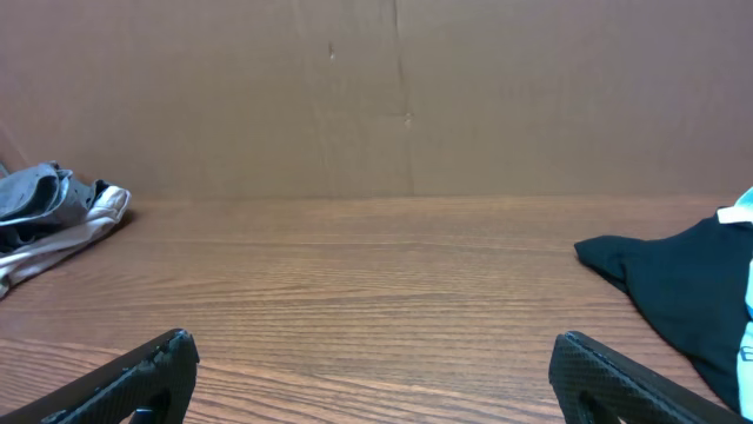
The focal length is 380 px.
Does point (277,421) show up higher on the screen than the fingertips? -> No.
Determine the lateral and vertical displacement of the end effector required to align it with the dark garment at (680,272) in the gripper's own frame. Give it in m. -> Move the gripper 0.286 meters right and 0.128 meters down.
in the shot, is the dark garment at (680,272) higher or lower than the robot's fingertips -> In the shot, the dark garment at (680,272) appears higher than the robot's fingertips.
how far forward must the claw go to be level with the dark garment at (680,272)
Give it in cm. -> Looks like 22.8 centimeters.
